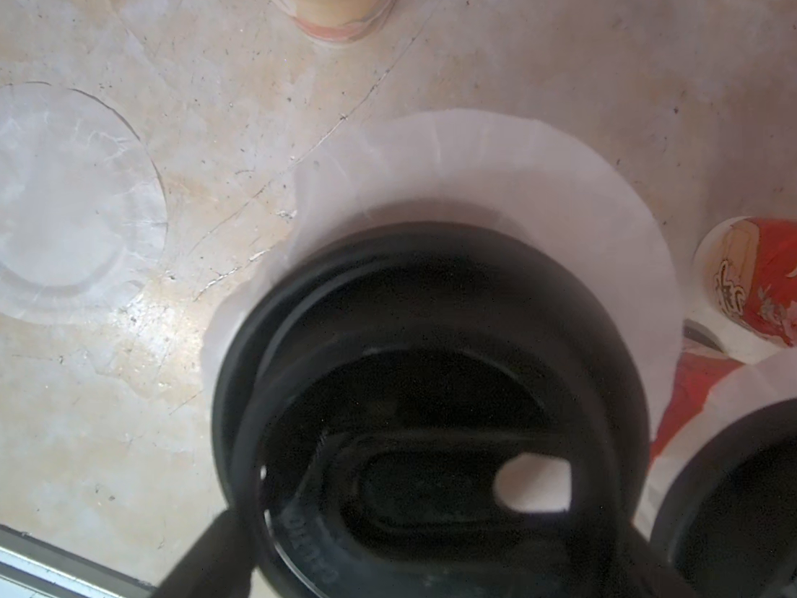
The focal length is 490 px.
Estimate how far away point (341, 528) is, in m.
0.089
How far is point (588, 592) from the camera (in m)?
0.088
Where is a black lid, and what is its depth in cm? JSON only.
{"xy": [429, 356], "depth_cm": 8.6}
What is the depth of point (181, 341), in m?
0.284
